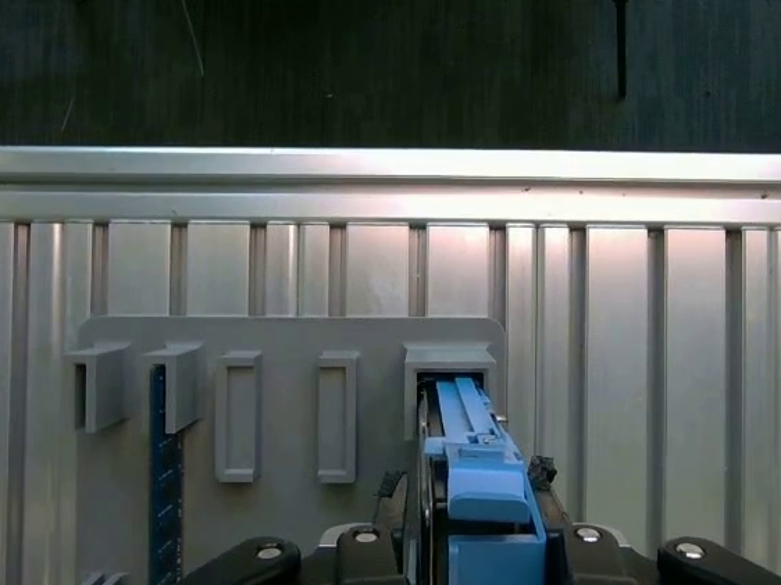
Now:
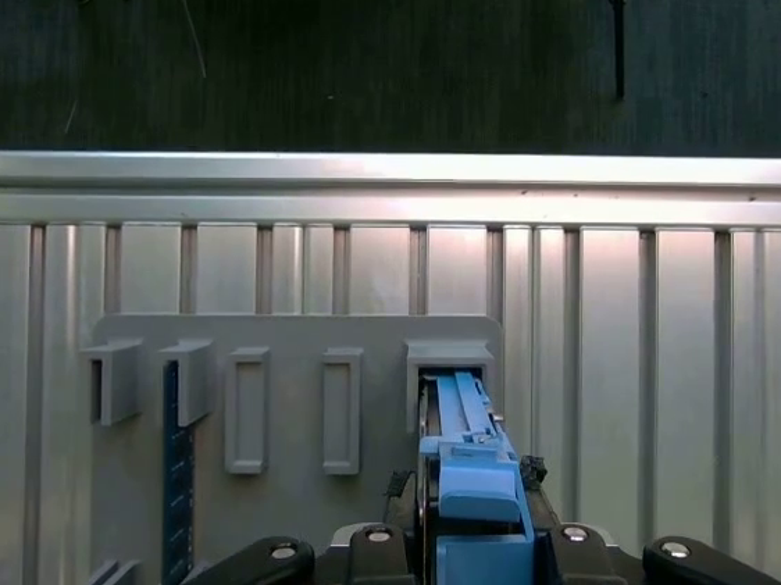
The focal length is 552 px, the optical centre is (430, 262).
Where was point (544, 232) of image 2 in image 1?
[548, 231]
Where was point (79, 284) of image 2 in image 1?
[65, 284]
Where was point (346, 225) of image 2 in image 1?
[343, 223]
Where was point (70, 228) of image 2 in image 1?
[55, 226]
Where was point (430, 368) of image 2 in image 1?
[429, 373]
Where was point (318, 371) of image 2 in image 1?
[313, 376]
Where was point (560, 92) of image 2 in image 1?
[562, 90]
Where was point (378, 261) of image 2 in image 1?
[376, 261]
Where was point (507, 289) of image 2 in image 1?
[510, 290]
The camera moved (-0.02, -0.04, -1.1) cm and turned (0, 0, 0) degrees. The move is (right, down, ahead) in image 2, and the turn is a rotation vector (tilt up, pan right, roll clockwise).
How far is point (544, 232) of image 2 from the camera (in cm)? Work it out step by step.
Same point in image 1: (548, 231)
Lens distortion: small
Corrected for the turn = (548, 231) rotated by (0, 0, 0) degrees = (548, 231)
Disparity in x = 548 - 544 = 4 px, too small to triangulate
Estimated depth: about 28.6 cm
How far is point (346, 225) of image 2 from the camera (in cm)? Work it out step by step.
Same point in image 1: (343, 223)
Lens distortion: small
Corrected for the turn = (343, 223) rotated by (0, 0, 0) degrees = (343, 223)
Disparity in x = 343 - 346 = -3 px, too small to triangulate
Estimated depth: about 28.6 cm
